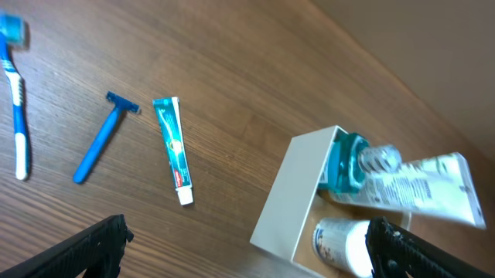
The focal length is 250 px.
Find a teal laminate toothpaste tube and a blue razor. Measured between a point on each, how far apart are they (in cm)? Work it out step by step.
Teal laminate toothpaste tube: pixel (165, 105), depth ≈ 33.5 cm
Blue razor: pixel (124, 105), depth ≈ 31.1 cm
Offset across the image ≈ 4.3 cm
Depth offset = 33.5 - 31.1 = 2.4 cm
Distance = sqrt(offset across the image^2 + depth offset^2) = sqrt(4.3^2 + 2.4^2) = 4.9 cm
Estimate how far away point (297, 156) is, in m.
0.382
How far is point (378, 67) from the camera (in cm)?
56.5
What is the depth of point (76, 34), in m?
0.311
